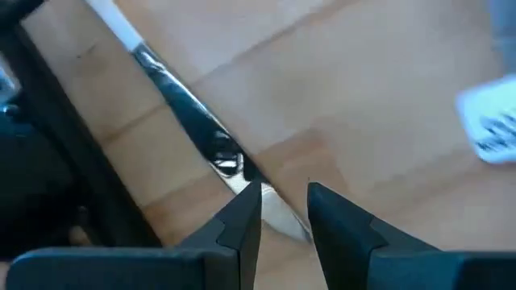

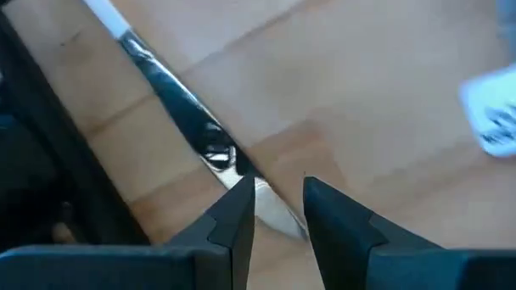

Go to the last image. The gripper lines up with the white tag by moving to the right.
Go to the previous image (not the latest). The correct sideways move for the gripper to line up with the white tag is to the right.
